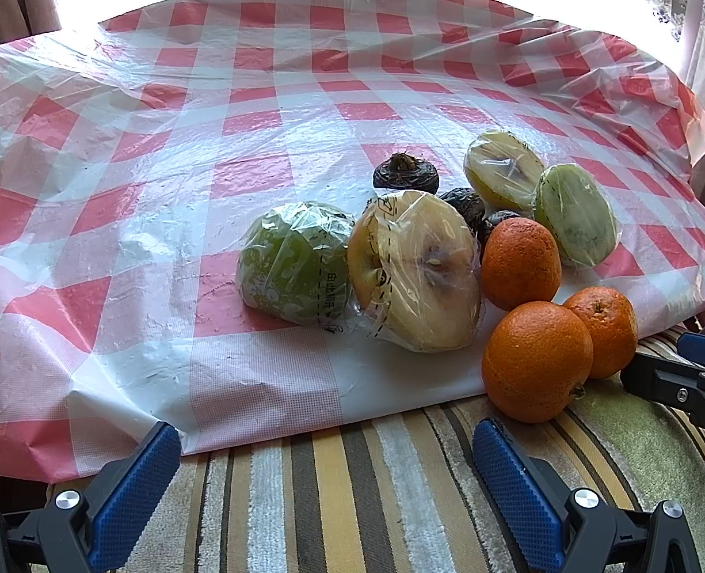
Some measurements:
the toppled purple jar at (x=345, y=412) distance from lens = Not found
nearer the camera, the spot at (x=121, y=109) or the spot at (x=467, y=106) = The spot at (x=121, y=109)
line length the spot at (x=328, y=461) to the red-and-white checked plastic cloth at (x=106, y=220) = 22.0 centimetres
